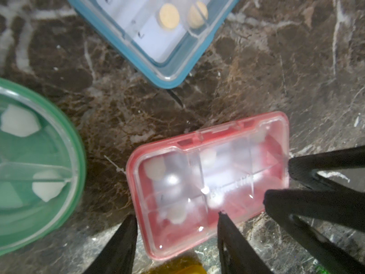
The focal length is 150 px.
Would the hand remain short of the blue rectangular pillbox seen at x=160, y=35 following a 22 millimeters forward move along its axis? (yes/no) yes
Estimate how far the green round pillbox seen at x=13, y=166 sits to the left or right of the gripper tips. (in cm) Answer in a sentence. Compared with the fingertips, the green round pillbox seen at x=13, y=166 sits off to the side by 8.2 centimeters to the left.
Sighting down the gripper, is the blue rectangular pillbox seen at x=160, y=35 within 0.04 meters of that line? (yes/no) no
